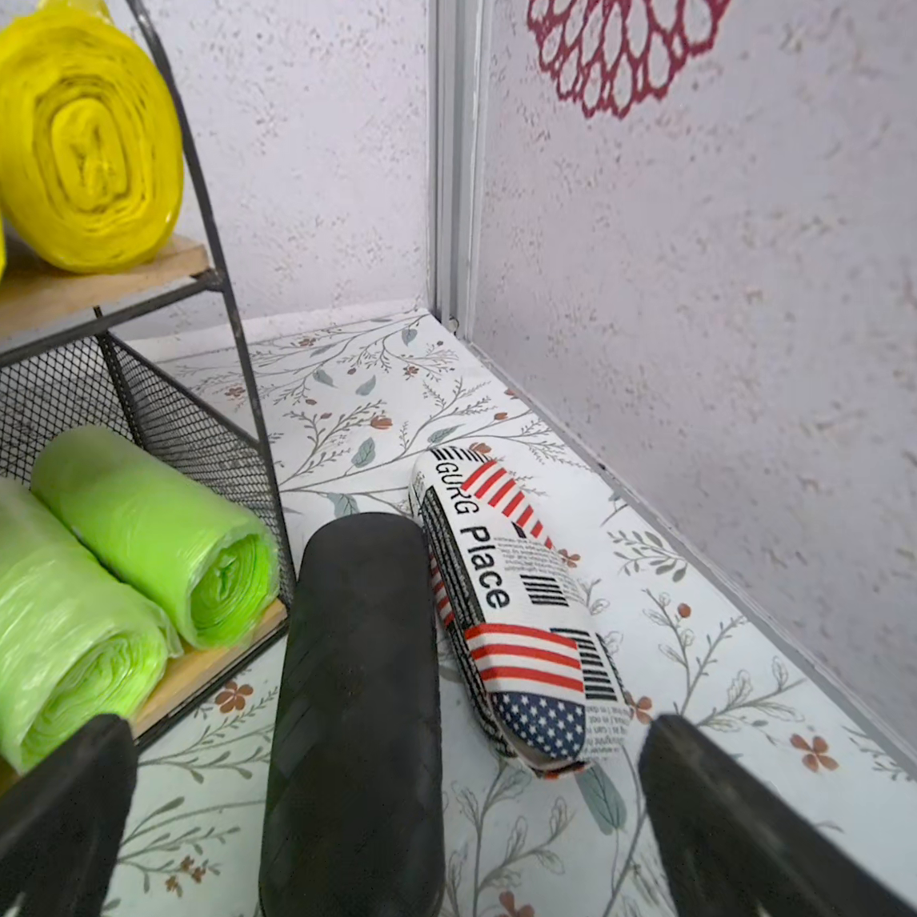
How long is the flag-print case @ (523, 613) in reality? Estimated 15.3 cm.
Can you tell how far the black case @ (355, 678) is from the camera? Roughly 19.2 cm from the viewpoint.
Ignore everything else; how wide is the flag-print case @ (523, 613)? I'd put it at 6.1 cm.
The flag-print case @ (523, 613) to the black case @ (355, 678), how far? roughly 7.2 cm
